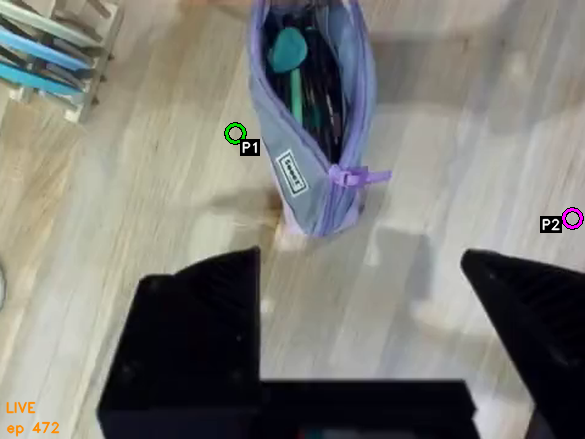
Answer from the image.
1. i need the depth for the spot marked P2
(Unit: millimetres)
about 445 mm
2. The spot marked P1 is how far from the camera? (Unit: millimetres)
about 455 mm
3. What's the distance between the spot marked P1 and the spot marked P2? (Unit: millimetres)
about 338 mm
